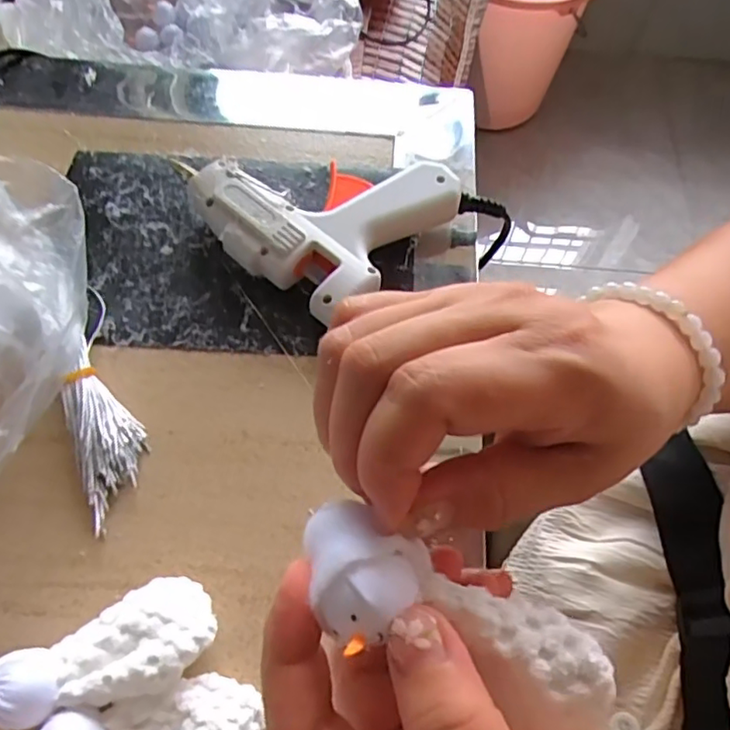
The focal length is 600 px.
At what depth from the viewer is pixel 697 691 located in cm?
24.7

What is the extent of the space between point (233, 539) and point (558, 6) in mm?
1190

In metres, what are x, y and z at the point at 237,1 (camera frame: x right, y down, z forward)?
(-0.124, -0.352, 0.597)

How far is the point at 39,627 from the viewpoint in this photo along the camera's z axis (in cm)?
23.9

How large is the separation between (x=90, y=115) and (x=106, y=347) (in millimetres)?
177

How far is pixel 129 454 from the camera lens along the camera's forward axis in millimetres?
268

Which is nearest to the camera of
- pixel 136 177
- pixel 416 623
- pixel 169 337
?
pixel 416 623

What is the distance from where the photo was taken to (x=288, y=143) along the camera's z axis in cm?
37.6

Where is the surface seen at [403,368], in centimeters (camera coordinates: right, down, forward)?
(0.9, 0.1, 14.7)

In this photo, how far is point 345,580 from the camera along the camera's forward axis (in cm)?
14.2

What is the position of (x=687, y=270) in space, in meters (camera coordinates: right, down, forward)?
(0.130, -0.038, 0.245)

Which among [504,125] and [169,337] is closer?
[169,337]

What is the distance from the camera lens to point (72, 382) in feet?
0.913

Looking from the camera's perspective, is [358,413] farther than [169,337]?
No

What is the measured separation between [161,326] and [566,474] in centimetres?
22.1

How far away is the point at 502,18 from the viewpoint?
3.775 feet

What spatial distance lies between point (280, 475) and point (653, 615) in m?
0.180

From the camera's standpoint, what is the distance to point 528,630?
5.67 inches

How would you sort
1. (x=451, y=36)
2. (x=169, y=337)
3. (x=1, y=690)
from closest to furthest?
(x=1, y=690)
(x=169, y=337)
(x=451, y=36)

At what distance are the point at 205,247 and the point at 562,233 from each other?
2.072 meters

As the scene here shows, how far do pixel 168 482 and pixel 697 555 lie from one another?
0.244m

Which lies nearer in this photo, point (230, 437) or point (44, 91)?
point (230, 437)

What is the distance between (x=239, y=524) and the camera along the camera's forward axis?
0.262 m
